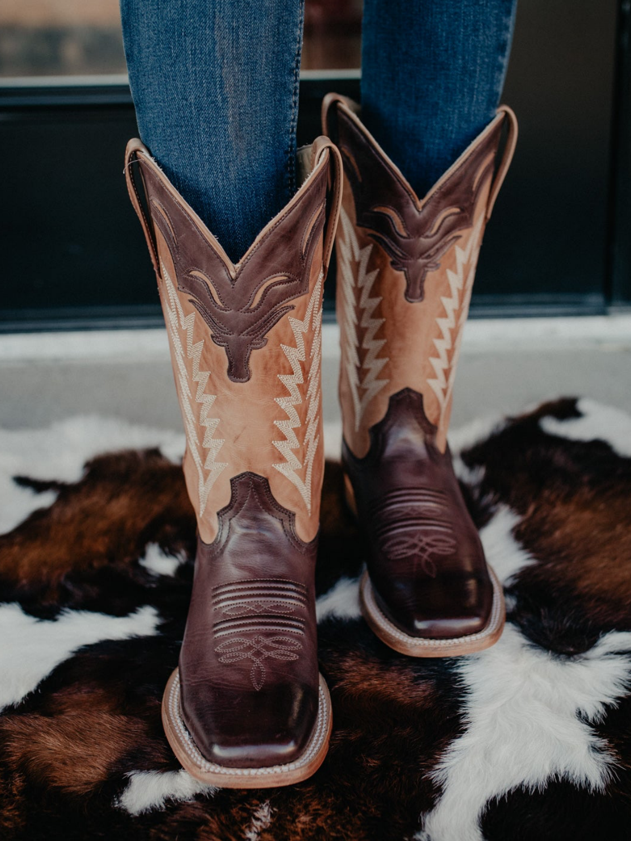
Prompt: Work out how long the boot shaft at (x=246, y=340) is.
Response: In real life, the boot shaft at (x=246, y=340) is about 26.7 cm long.

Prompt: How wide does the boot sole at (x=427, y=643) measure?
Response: Width-wise, the boot sole at (x=427, y=643) comes in at 9.4 cm.

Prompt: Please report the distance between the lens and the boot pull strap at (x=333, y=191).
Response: The boot pull strap at (x=333, y=191) lies at roughly 58.8 cm from the camera.

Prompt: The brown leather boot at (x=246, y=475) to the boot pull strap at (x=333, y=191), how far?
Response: distance from the brown leather boot at (x=246, y=475) to the boot pull strap at (x=333, y=191) is roughly 18.9 cm

